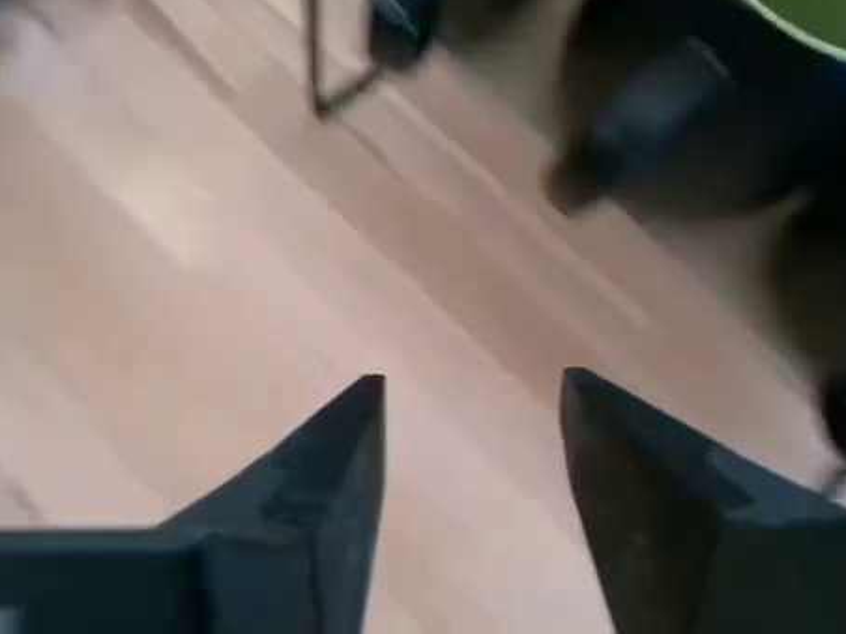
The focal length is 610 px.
In the wrist camera image, does the gripper need to move up or down to point straight at the mug seen at column 757, row 62?
Answer:
Up
From the jaws, how far left or right is the mug seen at column 757, row 62?
Answer:
7.3 cm right
If the end effector travels 3.3 cm straight along where it's pointed, does it stop short of the mug seen at column 757, row 62?
Answer:
Yes
